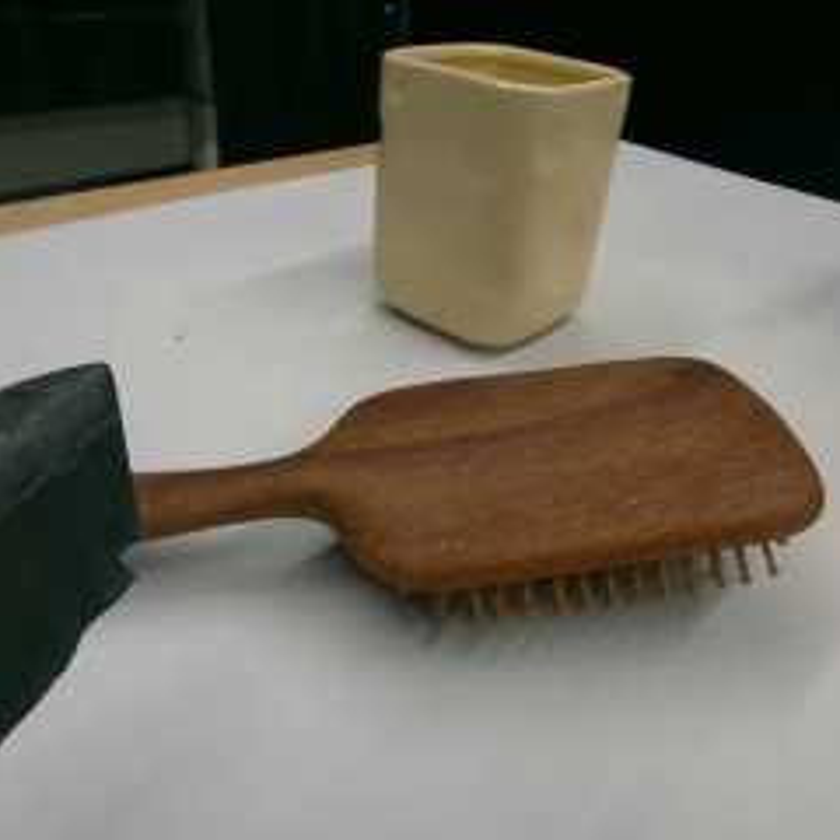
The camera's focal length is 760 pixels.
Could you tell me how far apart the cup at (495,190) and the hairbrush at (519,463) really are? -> 136 millimeters.
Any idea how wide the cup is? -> 99 millimeters.
